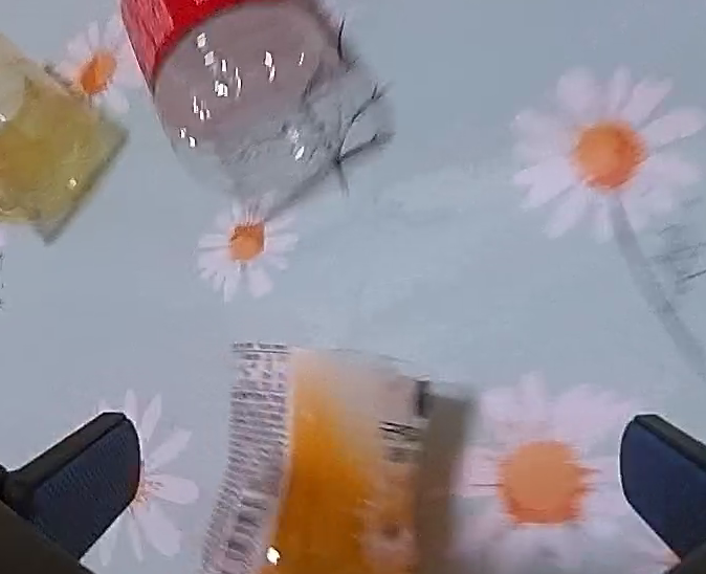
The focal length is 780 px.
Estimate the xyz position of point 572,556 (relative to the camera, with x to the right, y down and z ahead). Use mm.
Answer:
(62, 78, 209)

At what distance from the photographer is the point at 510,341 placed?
231 mm

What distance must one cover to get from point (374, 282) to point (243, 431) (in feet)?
0.24

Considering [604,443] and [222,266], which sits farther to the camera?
[222,266]

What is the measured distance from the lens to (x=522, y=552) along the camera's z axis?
0.21 m

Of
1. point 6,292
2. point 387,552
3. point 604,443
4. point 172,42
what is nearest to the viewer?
point 387,552

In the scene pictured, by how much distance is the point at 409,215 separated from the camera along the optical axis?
0.25 meters

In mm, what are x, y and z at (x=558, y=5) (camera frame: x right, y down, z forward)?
(70, -96, 249)

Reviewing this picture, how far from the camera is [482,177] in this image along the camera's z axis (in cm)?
24.6

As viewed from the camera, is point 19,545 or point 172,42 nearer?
point 19,545

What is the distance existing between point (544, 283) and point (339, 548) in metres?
0.10

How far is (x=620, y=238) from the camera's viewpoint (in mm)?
224

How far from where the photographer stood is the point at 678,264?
21.6 centimetres

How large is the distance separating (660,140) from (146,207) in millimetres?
191

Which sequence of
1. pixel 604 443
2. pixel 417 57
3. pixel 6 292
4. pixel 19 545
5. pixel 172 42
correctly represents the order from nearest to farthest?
pixel 19 545 → pixel 604 443 → pixel 172 42 → pixel 417 57 → pixel 6 292

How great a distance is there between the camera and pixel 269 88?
9.08 inches

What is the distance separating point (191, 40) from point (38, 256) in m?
0.14

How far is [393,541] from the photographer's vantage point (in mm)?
194

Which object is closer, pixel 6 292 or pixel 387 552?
pixel 387 552

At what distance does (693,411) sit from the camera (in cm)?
20.5

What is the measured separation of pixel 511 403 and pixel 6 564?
177 millimetres

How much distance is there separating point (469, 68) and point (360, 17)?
0.05 meters

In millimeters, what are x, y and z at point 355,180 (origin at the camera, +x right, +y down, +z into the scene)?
(1, -36, 263)
